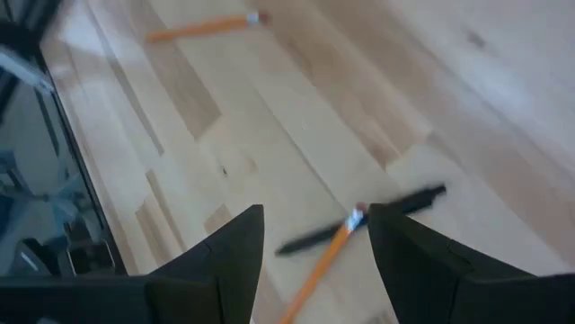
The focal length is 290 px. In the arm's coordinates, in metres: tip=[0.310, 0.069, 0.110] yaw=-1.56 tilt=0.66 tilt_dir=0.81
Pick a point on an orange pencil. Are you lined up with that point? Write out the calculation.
Orange pencil: at (320, 261)
Going straight down, the gripper lands at: (384, 201)
Offset right in the image: about -0.050 m
Offset up in the image: about -0.048 m
Image right, in the arm's axes = (cos(yaw), sin(yaw)) = (cos(-1.56), sin(-1.56)) = (0.011, -1.000)
Image up, in the arm's axes = (-sin(yaw), cos(yaw)) = (1.000, 0.011)
Move = offset right * image right + offset up * image up = -0.050 * (0.011, -1.000) + (-0.048) * (1.000, 0.011) = (-0.049, 0.049) m
New position = tip + move = (0.310, 0.069) + (-0.049, 0.049) = (0.261, 0.118) m
Length of the move = sqrt((-0.049)^2 + 0.049^2) = 0.069 m
Lined up (within 0.02 m)? 0.069 >= 0.02, so no
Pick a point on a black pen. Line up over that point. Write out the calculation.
Black pen: at (360, 224)
Going straight down, the gripper lands at: (384, 201)
Offset right in the image: about -0.017 m
Offset up in the image: about -0.018 m
Image right, in the arm's axes = (cos(yaw), sin(yaw)) = (cos(-1.56), sin(-1.56)) = (0.011, -1.000)
Image up, in the arm's axes = (-sin(yaw), cos(yaw)) = (1.000, 0.011)
Move = offset right * image right + offset up * image up = -0.017 * (0.011, -1.000) + (-0.018) * (1.000, 0.011) = (-0.018, 0.017) m
New position = tip + move = (0.310, 0.069) + (-0.018, 0.017) = (0.292, 0.086) m
Length of the move = sqrt((-0.018)^2 + 0.017^2) = 0.025 m
Lined up to begin with (within 0.02 m)? 0.025 >= 0.02, so no
